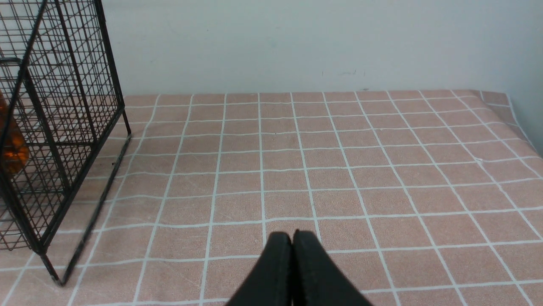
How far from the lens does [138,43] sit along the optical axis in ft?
1.874

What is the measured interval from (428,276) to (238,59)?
41.4cm

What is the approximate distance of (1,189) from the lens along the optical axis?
0.263 metres

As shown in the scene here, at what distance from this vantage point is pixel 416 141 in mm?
486

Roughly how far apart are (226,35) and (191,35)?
5.1 centimetres

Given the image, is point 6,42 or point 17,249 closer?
point 17,249

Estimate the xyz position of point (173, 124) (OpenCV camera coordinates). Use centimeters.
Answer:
(-14.7, -4.9, 53.4)

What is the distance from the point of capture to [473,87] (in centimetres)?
62.9

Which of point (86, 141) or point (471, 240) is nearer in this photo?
point (471, 240)

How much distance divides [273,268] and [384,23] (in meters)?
0.550

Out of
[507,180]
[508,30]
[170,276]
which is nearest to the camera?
[170,276]

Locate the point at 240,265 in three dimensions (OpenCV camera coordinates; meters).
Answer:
(-0.033, 0.089, 0.324)

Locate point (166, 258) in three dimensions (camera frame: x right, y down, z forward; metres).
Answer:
(-0.097, 0.084, 0.331)

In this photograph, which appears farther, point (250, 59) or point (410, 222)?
point (250, 59)

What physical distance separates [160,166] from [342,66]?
1.051 ft

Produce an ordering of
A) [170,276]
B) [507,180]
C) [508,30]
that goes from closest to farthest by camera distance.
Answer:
[170,276], [507,180], [508,30]

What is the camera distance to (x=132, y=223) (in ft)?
1.210

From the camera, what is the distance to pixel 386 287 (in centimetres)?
30.4

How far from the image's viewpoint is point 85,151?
0.433 meters

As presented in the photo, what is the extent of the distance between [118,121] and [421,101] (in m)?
0.440

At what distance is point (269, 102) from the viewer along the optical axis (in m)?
0.586

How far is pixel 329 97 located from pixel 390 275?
13.57 inches

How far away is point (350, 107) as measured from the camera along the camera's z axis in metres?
0.567
